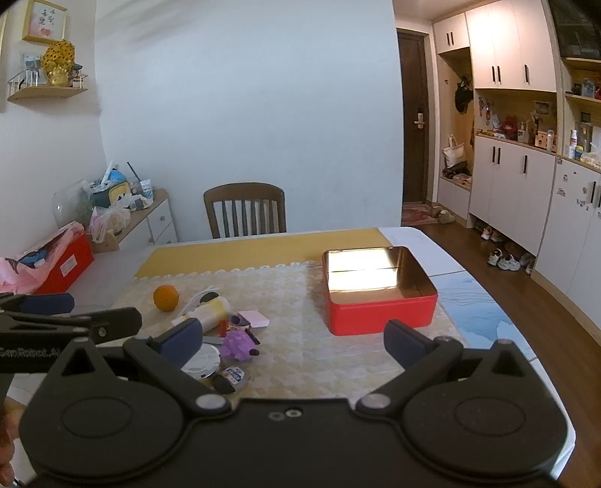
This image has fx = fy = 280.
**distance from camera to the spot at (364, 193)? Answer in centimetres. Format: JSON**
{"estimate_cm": 148}

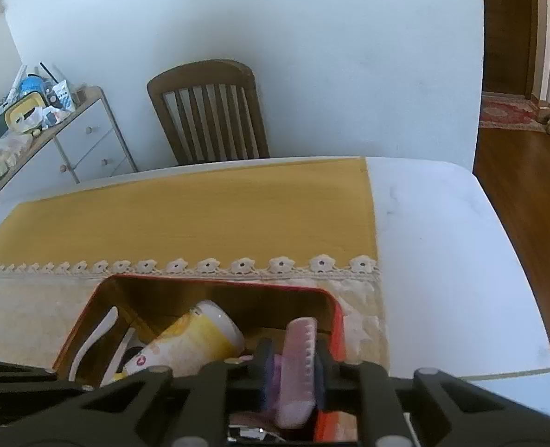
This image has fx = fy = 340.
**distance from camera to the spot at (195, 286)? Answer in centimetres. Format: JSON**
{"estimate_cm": 23}

